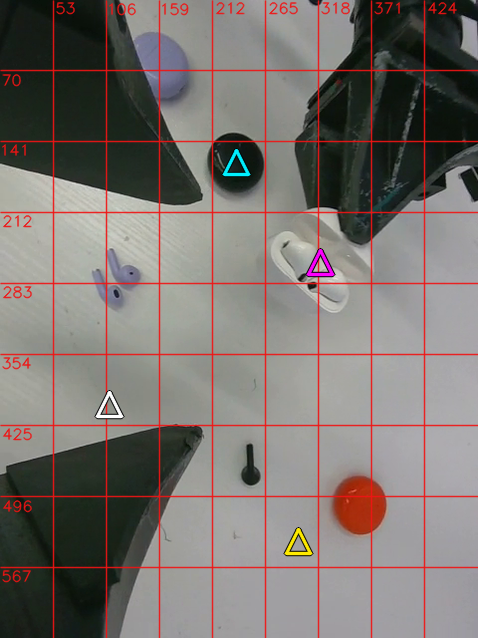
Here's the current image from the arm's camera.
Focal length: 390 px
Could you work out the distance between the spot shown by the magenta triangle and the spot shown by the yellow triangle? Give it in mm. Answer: 271 mm.
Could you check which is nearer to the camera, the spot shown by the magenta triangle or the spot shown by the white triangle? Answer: The spot shown by the magenta triangle.
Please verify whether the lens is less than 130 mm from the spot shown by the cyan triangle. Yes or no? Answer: No.
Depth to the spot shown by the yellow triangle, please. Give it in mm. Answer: 336 mm.
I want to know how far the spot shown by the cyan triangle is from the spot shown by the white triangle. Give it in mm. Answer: 217 mm.
